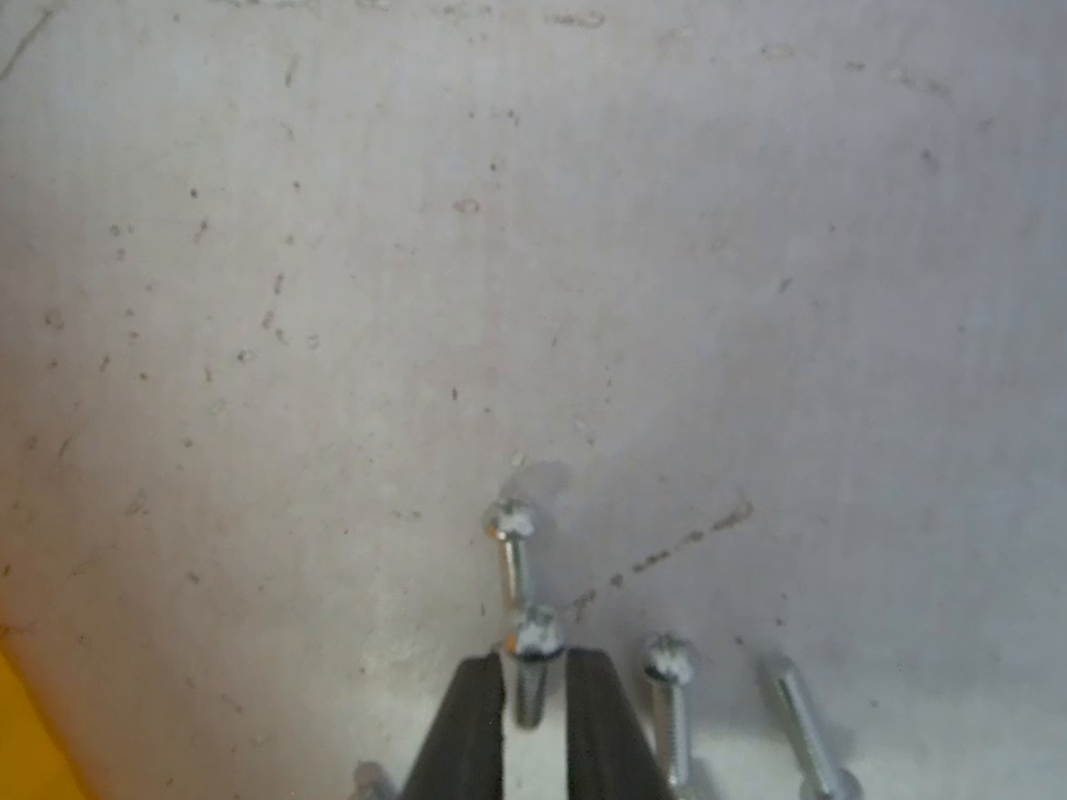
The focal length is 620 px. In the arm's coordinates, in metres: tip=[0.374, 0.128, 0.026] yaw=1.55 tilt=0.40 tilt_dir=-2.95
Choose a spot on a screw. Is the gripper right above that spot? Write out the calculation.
Screw: pixel (531, 690)
Going straight down, the gripper lands at: (537, 658)
Error right in the image ≈ -0.001 m
Error up in the image ≈ -0.006 m
Image right, in the arm's axes = (cos(yaw), sin(yaw)) = (cos(1.55), sin(1.55)) = (0.021, 1.000)
Image up, in the arm's axes = (-sin(yaw), cos(yaw)) = (-1.000, 0.021)
Move = error right × image right + error up × image up = -0.001 × (0.021, 1.000) + (-0.006) × (-1.000, 0.021) = (0.006, -0.001) m
Goal = tip + move = (0.374, 0.128) + (0.006, -0.001) = (0.380, 0.127) m
Length of the move = √(0.006² + (-0.001)²) = 0.006 m
Lined up (within 0.02 m)? 0.006 < 0.02, so yes
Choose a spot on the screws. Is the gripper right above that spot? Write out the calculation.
Screws: pixel (810, 738)
Going straight down, the gripper lands at: (537, 658)
Error right in the image ≈ 0.046 m
Error up in the image ≈ -0.012 m
Image right, in the arm's axes = (cos(yaw), sin(yaw)) = (cos(1.55), sin(1.55)) = (0.021, 1.000)
Image up, in the arm's axes = (-sin(yaw), cos(yaw)) = (-1.000, 0.021)
Move = error right × image right + error up × image up = 0.046 × (0.021, 1.000) + (-0.012) × (-1.000, 0.021) = (0.013, 0.046) m
Goal = tip + move = (0.374, 0.128) + (0.013, 0.046) = (0.387, 0.174) m
Length of the move = √(0.013² + 0.046²) = 0.048 m
Lined up (within 0.02 m)? 0.048 ≥ 0.02, so no
